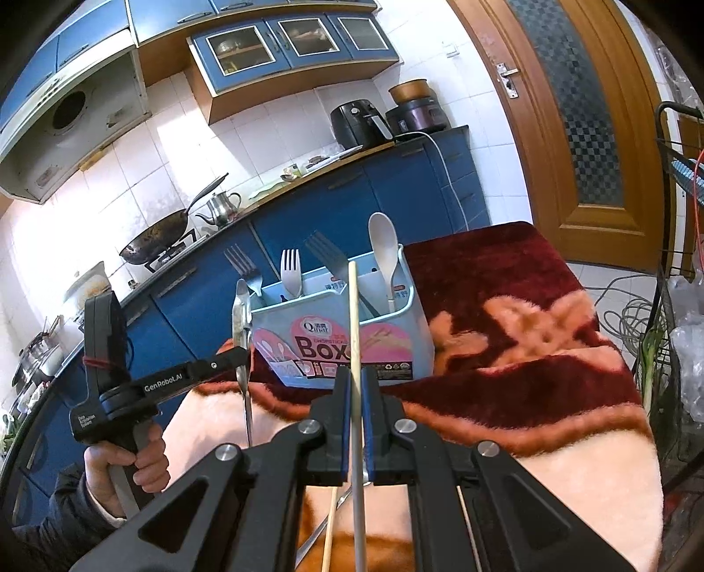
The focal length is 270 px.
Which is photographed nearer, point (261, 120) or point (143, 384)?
point (143, 384)

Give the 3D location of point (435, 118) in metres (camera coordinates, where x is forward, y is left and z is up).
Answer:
(1.104, -0.427, 0.969)

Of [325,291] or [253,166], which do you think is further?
[253,166]

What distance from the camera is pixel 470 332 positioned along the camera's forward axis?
0.26 metres

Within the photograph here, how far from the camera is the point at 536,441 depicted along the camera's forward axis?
138 mm

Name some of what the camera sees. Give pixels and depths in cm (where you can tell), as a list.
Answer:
- wooden chopstick (353, 308): 14.5 cm
- pale spoon (381, 247): 23.7 cm
- blanket-covered bench (505, 308): 26.2 cm
- box (343, 333)
- blanket (505, 343): 24.0 cm

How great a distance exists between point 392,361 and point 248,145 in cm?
132.3

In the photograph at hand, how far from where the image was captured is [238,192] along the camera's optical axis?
44.74 inches

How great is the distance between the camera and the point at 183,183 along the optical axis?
3.227ft

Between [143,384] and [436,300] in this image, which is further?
[436,300]

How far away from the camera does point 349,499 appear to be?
0.545ft

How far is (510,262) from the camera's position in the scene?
1.069 feet

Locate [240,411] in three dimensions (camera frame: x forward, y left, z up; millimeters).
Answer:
(301, 142, -133)

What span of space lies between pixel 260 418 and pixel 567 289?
380 millimetres

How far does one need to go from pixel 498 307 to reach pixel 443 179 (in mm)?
1099

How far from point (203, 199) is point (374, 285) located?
1.15m

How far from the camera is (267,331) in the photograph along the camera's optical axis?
0.26m

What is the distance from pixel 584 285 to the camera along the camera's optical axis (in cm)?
90.4
